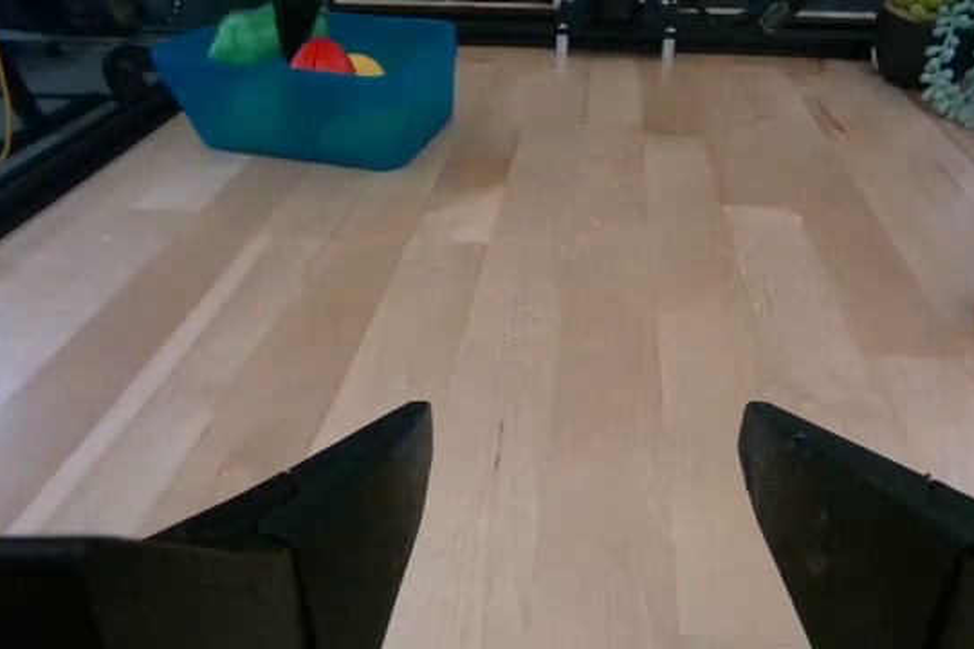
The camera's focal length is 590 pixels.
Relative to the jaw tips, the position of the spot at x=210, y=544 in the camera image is lower.
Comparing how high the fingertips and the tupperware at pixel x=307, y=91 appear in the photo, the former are lower.
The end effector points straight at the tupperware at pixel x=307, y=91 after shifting 16 centimeters to the left and 7 centimeters up.
